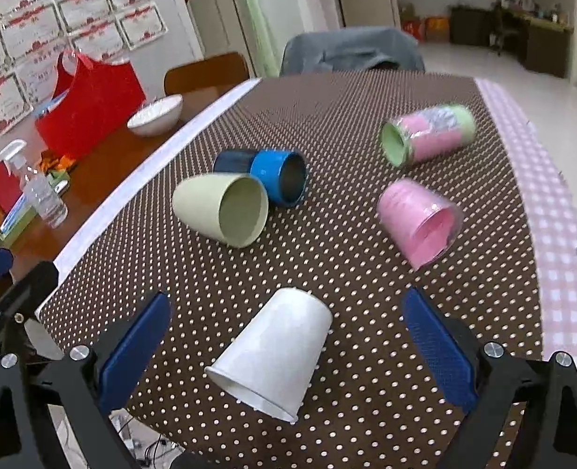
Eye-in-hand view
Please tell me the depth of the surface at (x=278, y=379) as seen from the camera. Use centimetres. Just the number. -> 16.5
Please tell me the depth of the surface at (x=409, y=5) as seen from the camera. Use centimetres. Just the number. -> 324.3
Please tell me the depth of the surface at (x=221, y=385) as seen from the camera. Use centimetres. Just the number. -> 20.3
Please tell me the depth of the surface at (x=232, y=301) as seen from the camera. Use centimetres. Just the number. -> 28.3
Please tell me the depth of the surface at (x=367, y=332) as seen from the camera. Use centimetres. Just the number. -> 23.1
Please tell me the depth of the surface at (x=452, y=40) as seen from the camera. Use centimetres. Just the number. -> 312.6
